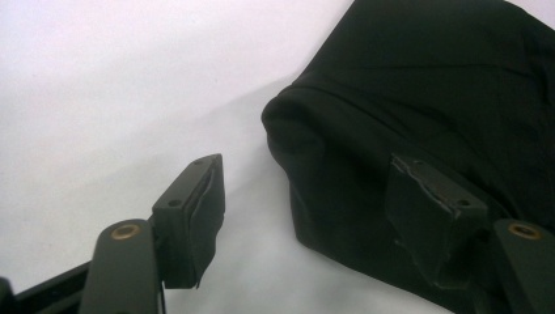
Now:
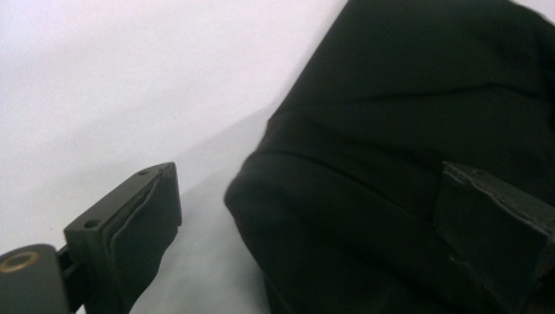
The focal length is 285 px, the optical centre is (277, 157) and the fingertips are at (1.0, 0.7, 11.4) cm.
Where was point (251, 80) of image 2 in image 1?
[278, 54]
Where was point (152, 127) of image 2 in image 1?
[199, 86]
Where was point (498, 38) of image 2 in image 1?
[487, 30]
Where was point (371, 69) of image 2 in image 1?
[377, 50]
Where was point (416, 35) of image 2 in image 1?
[416, 26]
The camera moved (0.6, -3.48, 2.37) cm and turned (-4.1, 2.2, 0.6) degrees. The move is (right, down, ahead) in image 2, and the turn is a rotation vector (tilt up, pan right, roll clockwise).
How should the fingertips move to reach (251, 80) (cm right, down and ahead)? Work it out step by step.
Same point in image 1: (278, 54)
Lens distortion: small
Corrected for the turn = (278, 54) rotated by (4.1, -2.2, -0.6) degrees = (266, 30)
Shift in y = 30 − 80 = -50 px
Pixels from centre = 30 − 157 = -127 px
Depth = (focal length × move down − pixels from centre × move ahead) / shift = (285 × (-3.48) − (-127) × 2.37) / (-50) = (-991.8 − (-300.99)) / (-50) = -690.81 / (-50) = 13.8 cm
Right of the camera = (x − centre x) × depth / focal length = (251 − 277) × 13.8 / 285 = -1.3 cm
Down from the camera = (y − centre y) × depth / focal length = (80 − 157) × 13.8 / 285 = -3.7 cm
From the fingertips = (right, down, depth) − fingertips = (-1.3, -3.7, 13.8) − (1.0, 0.7, 11.4) = (-2.3, -4.4, 2.4) cm
Would the fingertips close on that exact spot? no
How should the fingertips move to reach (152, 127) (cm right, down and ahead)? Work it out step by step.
Same point in image 1: (199, 86)
Lens distortion: small
Corrected for the turn = (199, 86) rotated by (4.1, -2.2, -0.6) degrees = (184, 64)
Shift in y = 64 − 127 = -63 px
Pixels from centre = 64 − 157 = -93 px
Depth = (focal length × move down − pixels from centre × move ahead) / shift = (285 × (-3.48) − (-93) × 2.37) / (-63) = (-991.8 − (-220.41)) / (-63) = -771.39 / (-63) = 12.2 cm
Right of the camera = (x − centre x) × depth / focal length = (152 − 277) × 12.2 / 285 = -5.4 cm
Down from the camera = (y − centre y) × depth / focal length = (127 − 157) × 12.2 / 285 = -1.3 cm
From the fingertips = (right, down, depth) − fingertips = (-5.4, -1.3, 12.2) − (1.0, 0.7, 11.4) = (-6.4, -2.0, 0.8) cm
Would the fingertips close on that exact spot? no
